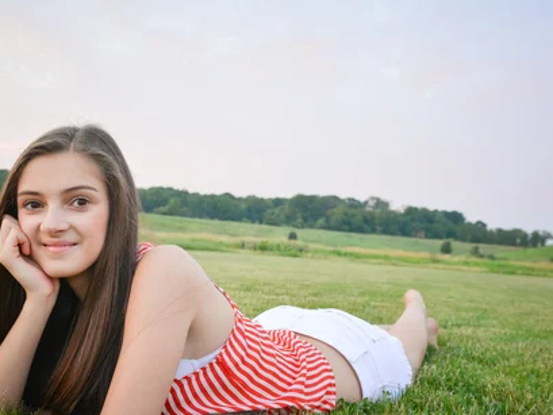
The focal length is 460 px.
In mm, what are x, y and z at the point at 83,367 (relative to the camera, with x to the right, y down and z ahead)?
(-857, 708, 1975)

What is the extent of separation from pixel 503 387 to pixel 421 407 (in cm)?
108

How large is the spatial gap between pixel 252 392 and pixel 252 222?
58.3 metres

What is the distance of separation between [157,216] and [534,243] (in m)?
58.0

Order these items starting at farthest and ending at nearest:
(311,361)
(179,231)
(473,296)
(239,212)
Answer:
(239,212) → (179,231) → (473,296) → (311,361)

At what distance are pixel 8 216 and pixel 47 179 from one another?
0.39 meters

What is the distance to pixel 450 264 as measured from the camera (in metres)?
40.7

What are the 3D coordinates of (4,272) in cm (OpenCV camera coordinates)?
(-144, 34, 235)

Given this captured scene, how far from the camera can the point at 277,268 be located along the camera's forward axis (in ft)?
62.6

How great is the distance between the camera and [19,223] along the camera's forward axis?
86.3 inches

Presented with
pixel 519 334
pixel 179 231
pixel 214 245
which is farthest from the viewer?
pixel 179 231

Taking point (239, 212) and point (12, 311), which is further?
point (239, 212)

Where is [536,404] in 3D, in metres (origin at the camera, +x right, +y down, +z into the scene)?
(1.72, 1.31, 3.16)

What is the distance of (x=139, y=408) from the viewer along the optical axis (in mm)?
1700

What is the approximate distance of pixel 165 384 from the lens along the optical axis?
1771 millimetres

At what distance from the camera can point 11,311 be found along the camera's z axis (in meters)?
2.42

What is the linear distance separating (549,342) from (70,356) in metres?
6.64

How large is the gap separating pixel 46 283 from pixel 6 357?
0.37m

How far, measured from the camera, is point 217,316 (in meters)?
2.24

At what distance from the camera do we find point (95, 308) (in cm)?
201

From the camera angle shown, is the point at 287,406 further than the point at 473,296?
No

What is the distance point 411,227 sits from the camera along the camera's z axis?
71084 mm

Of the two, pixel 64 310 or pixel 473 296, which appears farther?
pixel 473 296
